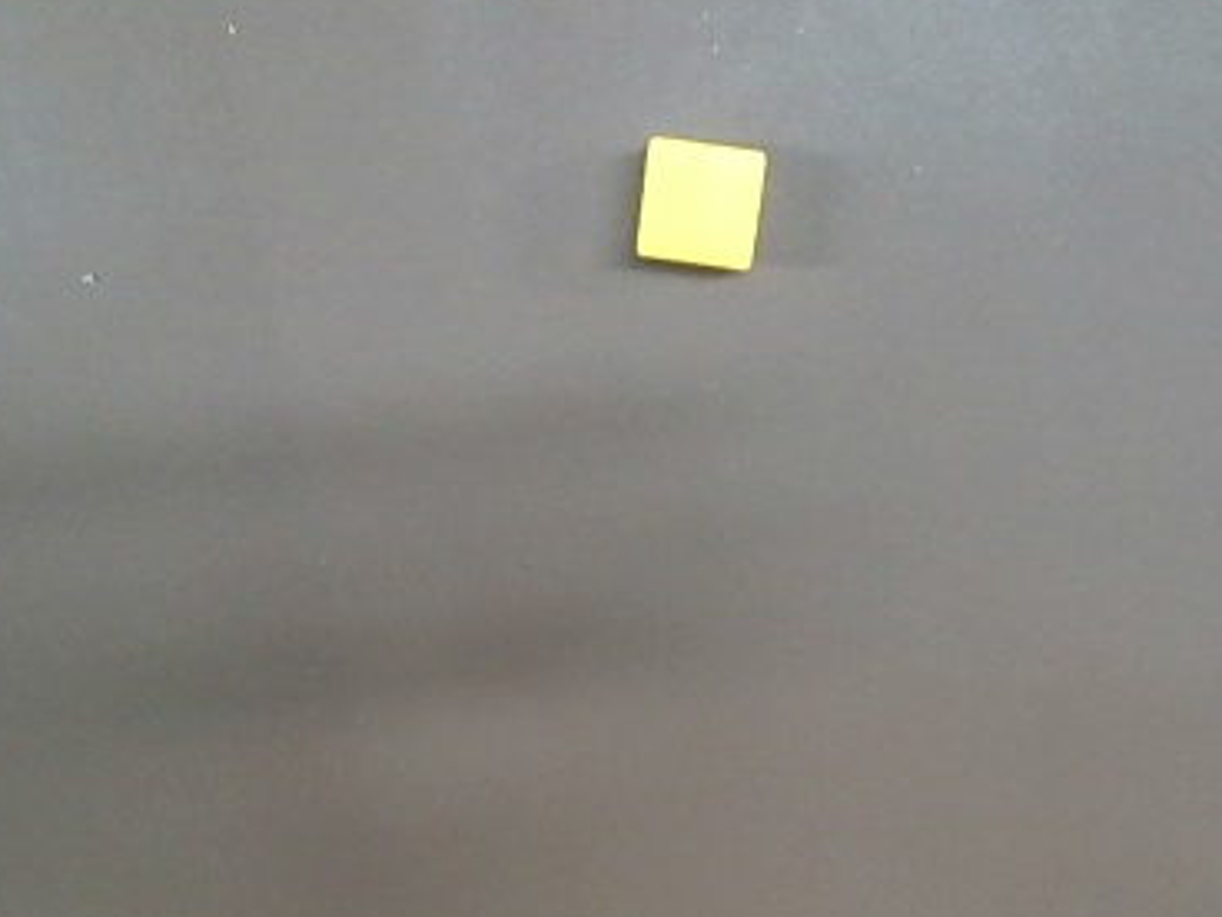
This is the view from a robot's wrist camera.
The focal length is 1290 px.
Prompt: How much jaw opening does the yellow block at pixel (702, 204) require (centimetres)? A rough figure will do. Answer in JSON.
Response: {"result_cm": 5}

